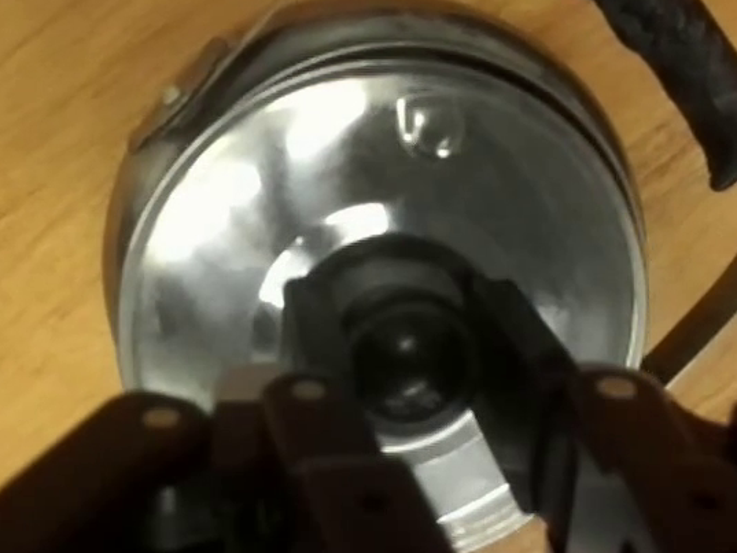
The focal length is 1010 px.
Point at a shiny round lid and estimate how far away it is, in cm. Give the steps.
Pixel: (375, 147)
Endpoints: (130, 246), (628, 198)
Size in pixels = √((628 − 130)² + (246 − 198)²) = 500 px
Actual size ≈ 8.9 cm
Depth = focal length × actual size / size in pixels = 1010 × 8.9 / 500 = 18.0 cm
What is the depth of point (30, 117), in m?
0.252
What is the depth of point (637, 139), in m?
0.260
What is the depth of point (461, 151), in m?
0.173
